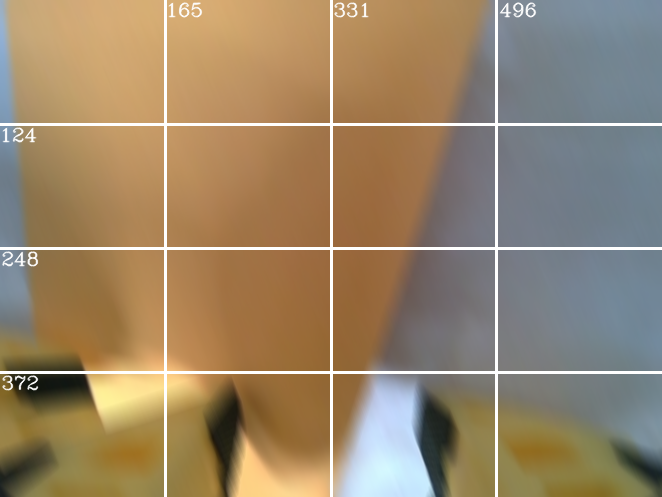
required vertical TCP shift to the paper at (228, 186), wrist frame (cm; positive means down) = -4.8
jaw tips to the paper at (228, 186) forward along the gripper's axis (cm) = 1.3
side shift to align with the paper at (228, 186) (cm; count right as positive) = -2.2
